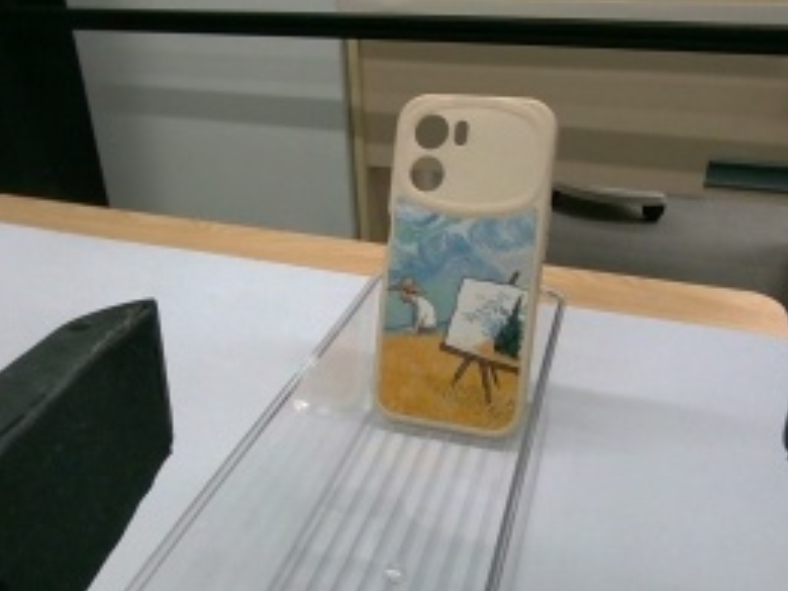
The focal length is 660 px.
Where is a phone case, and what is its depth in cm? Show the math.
Location: (468, 207)
Endpoints: (446, 424), (480, 99)
Span in pixels = sqrt((480 - 446)**2 + (424 - 99)**2) = 327 px
Real span ~ 16.3 cm
Distance = focal length * real span / span in pixels = 660 * 16.3 / 327 = 32.9 cm
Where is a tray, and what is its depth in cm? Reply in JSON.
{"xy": [340, 537], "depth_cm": 28.4}
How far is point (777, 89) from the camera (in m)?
1.273
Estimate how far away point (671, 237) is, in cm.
201.6
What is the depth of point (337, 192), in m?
1.689
